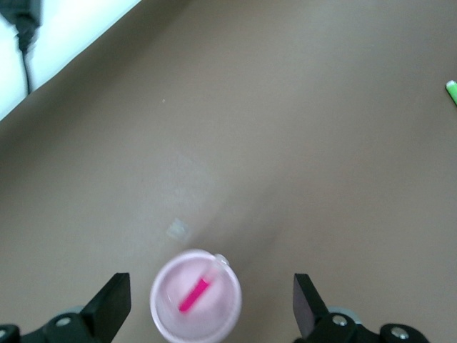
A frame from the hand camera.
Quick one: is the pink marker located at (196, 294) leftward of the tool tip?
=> Yes
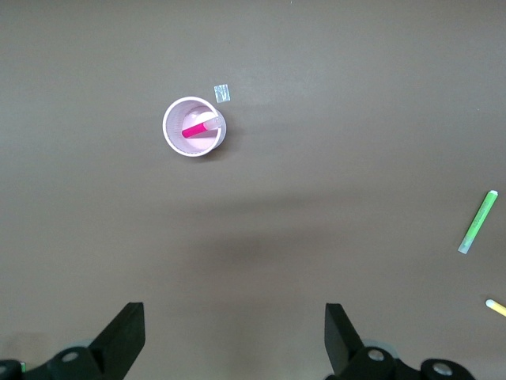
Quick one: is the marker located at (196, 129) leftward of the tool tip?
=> Yes
